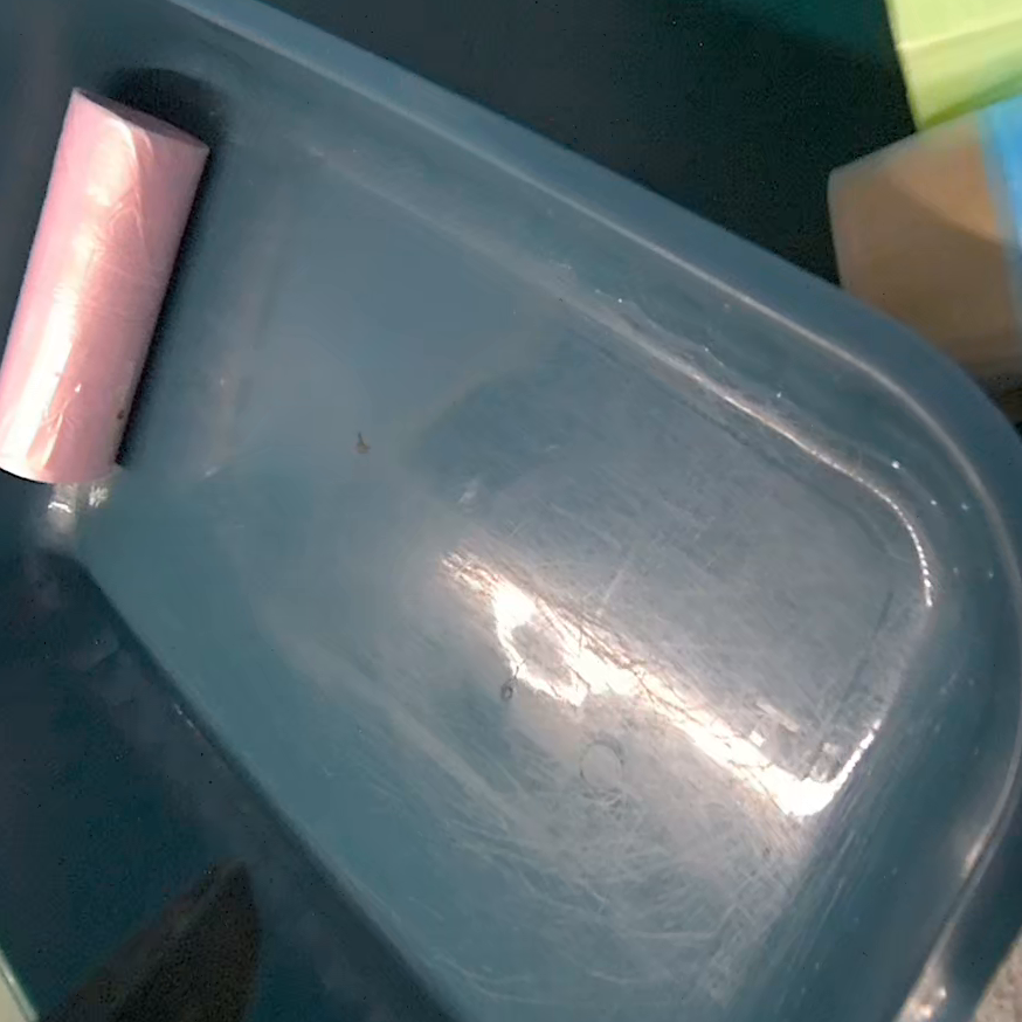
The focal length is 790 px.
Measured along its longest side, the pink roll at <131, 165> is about 128 mm.
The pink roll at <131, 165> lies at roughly 257 mm from the camera.
